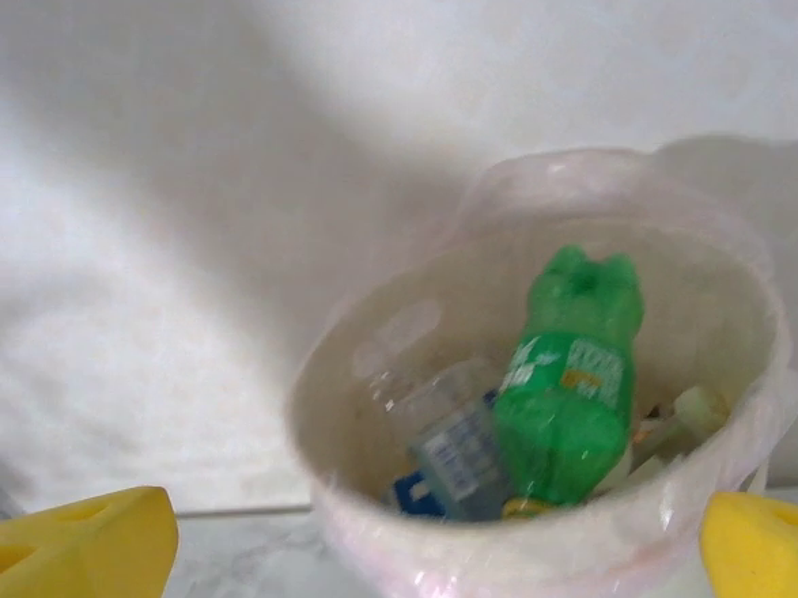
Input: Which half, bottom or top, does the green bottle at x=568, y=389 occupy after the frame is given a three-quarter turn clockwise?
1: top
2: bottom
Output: 1
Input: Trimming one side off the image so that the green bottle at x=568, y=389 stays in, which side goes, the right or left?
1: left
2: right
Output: 1
